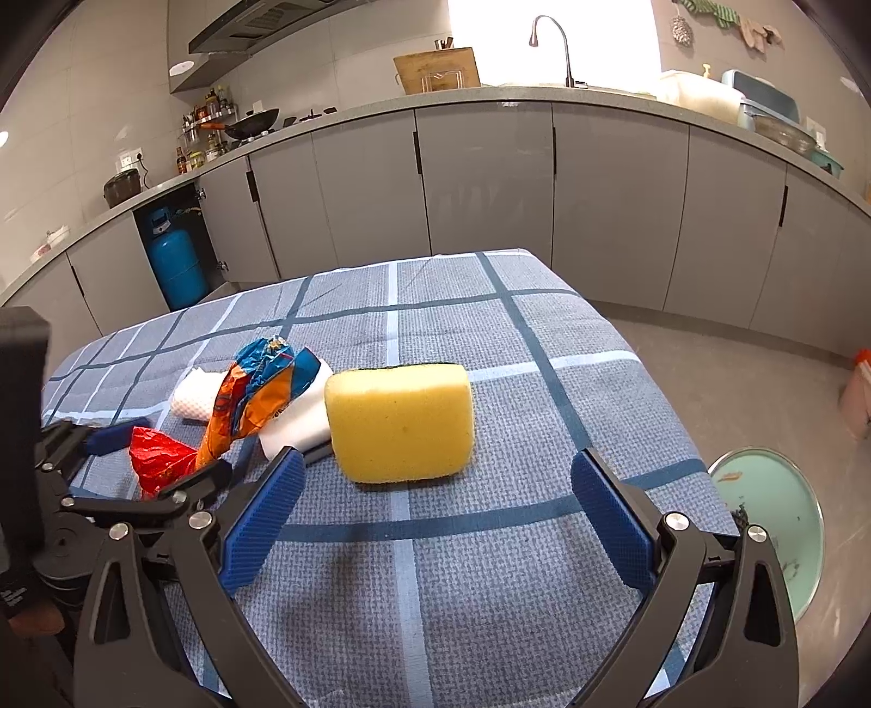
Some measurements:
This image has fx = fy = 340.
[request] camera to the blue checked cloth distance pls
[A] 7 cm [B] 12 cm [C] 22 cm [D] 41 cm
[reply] B
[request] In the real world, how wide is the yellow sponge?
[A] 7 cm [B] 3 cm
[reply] A
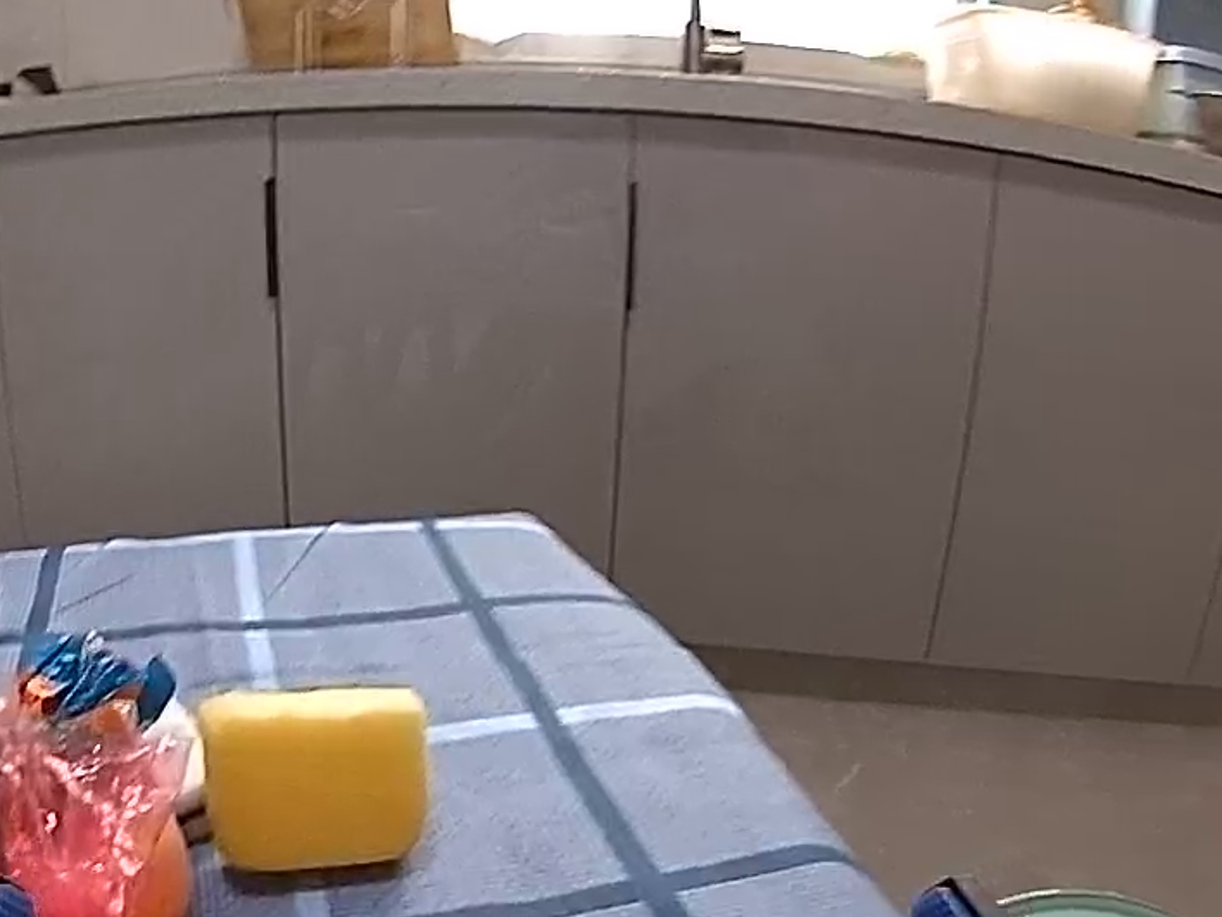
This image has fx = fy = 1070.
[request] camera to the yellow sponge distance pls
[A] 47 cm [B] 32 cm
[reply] B
